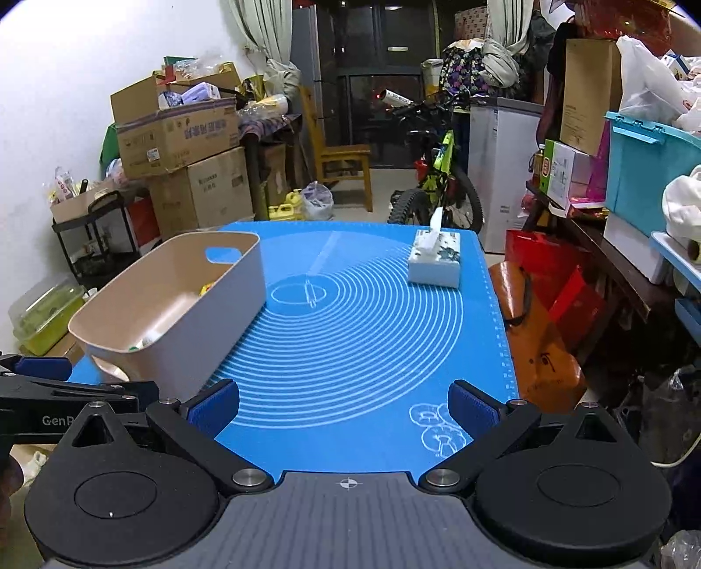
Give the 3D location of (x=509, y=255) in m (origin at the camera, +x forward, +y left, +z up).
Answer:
(1.162, -0.623, 0.204)

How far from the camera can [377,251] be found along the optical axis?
2.241ft

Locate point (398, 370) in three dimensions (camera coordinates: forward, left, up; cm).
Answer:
(40.6, -6.1, -7.9)

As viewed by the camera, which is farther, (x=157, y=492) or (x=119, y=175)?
(x=119, y=175)

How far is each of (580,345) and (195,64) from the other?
7.515ft

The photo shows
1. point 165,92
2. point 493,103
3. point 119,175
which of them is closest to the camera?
point 165,92

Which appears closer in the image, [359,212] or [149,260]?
[149,260]

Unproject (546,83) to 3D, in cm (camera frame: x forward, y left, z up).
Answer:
(146.4, -128.6, 146.4)

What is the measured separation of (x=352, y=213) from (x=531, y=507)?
7.279 ft

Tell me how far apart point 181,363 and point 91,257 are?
3.794ft

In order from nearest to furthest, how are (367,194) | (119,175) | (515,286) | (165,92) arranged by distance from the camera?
(515,286) → (165,92) → (119,175) → (367,194)

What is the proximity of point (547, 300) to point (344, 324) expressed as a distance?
89.0 centimetres

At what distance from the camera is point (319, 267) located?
0.638 metres

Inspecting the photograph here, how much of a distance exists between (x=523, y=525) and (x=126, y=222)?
4.638 feet

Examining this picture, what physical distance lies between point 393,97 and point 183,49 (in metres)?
1.389

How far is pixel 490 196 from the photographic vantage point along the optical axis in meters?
1.469

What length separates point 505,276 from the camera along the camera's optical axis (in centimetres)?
79.4

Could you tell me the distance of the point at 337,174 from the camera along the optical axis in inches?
86.99

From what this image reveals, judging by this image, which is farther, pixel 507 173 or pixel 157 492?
pixel 507 173

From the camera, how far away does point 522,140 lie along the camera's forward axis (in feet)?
4.015

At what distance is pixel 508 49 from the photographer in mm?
1349

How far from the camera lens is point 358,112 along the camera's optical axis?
111.96 inches

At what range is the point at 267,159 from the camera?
160.6 cm
